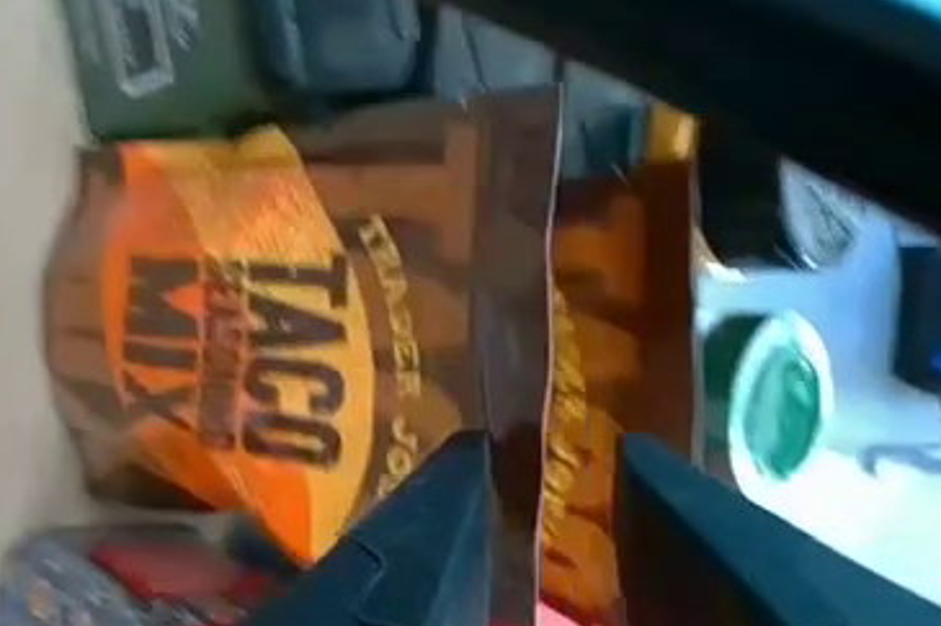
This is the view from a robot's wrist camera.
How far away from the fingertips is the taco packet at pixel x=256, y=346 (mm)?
around 49 mm
